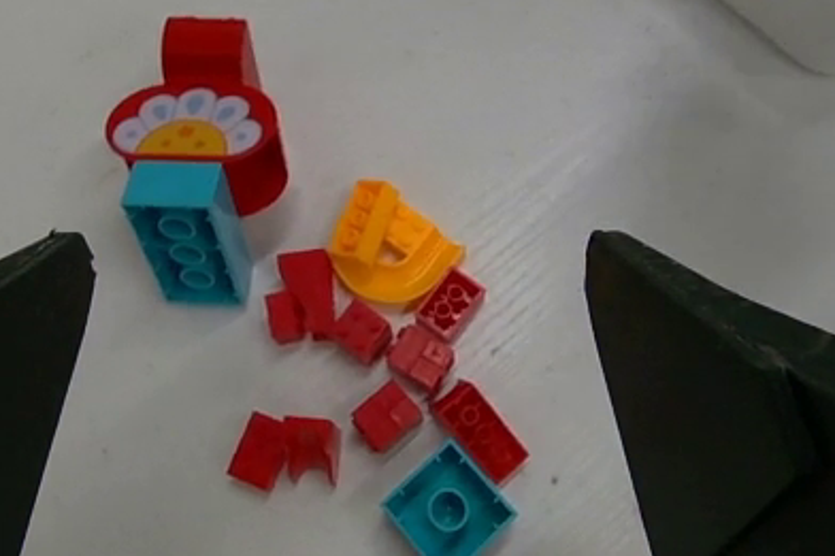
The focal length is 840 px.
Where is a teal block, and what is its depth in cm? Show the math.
Pixel: (175, 201)
Opposite edges: (144, 249), (236, 216)
Size in pixels = √((236 − 144)² + (249 − 216)²) = 98 px
Actual size ≈ 3.5 cm
Distance = focal length × actual size ÷ size in pixels = 840 × 3.5 ÷ 98 = 30.0 cm
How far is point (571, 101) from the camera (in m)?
0.35
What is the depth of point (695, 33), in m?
0.36
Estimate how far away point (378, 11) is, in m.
0.38
